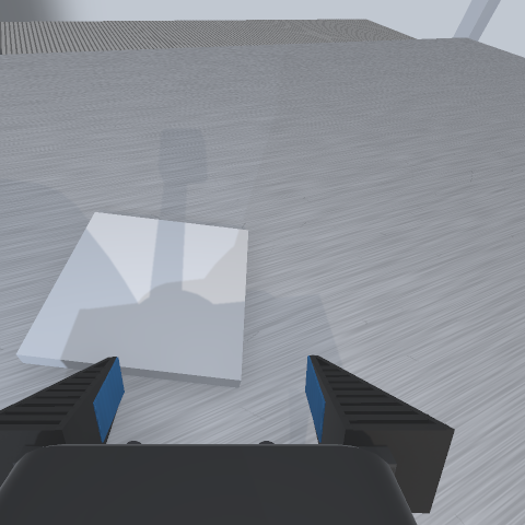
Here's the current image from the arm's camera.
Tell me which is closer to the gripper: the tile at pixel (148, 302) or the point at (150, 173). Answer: Nearer: the tile at pixel (148, 302)
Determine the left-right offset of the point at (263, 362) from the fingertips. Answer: 22 mm right, more or less.
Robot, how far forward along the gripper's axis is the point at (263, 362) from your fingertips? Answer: 20 mm ahead.
